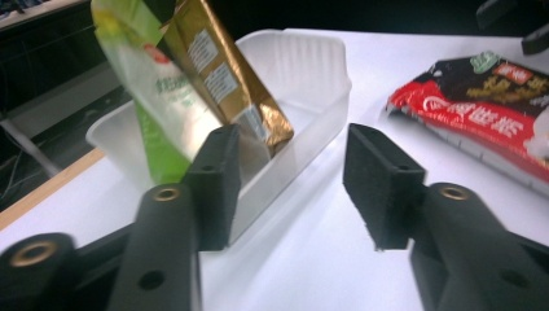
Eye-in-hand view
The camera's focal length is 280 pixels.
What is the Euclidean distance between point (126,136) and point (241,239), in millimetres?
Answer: ~148 millimetres
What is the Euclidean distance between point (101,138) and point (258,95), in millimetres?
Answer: ~148 millimetres
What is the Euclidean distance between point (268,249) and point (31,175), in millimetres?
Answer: ~1814 millimetres
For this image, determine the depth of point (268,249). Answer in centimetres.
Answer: ~23.3 centimetres
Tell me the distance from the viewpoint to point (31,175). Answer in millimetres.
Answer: ~1498 millimetres
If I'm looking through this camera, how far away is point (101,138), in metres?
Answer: ~0.253 metres
